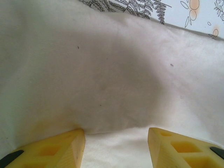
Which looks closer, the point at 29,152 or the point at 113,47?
the point at 29,152

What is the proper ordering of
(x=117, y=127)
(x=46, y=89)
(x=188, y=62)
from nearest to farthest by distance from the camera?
(x=46, y=89) → (x=117, y=127) → (x=188, y=62)

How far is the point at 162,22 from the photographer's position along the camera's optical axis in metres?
0.111

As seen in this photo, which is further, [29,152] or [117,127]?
[117,127]

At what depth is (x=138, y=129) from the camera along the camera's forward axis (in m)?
0.118

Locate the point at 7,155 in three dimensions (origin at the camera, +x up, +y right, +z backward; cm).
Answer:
(-3.2, -4.7, -6.0)

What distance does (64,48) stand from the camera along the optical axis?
0.084 meters

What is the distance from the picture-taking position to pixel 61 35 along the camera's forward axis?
0.082 metres

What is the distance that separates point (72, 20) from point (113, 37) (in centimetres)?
2.8

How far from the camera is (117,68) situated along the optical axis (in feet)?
0.330

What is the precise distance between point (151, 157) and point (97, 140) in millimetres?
41

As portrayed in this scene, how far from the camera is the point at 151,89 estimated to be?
0.117 metres

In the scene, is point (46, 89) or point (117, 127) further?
point (117, 127)

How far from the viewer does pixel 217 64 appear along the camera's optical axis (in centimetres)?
15.0

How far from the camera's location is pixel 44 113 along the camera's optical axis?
8.5cm

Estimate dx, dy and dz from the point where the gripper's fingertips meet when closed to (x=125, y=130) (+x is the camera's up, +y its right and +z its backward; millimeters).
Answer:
(-4, 8, -18)

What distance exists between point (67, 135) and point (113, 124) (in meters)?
0.037

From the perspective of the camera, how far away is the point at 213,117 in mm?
163

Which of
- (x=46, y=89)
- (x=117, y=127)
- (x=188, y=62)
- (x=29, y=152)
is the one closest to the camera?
(x=29, y=152)

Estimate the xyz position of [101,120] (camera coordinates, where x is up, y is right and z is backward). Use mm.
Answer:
(-27, -9, -102)

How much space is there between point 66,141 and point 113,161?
0.058 meters

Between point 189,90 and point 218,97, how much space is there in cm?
5.3

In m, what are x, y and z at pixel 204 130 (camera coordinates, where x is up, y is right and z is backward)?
(-0.054, 0.108, -0.159)

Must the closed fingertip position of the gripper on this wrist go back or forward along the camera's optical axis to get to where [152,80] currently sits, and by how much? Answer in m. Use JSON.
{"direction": "forward", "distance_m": 0.022}

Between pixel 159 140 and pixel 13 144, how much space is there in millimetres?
84

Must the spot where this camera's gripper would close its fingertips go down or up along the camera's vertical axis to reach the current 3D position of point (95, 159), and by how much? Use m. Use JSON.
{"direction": "down", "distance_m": 0.024}

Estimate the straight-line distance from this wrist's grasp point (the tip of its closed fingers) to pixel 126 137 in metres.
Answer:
0.024
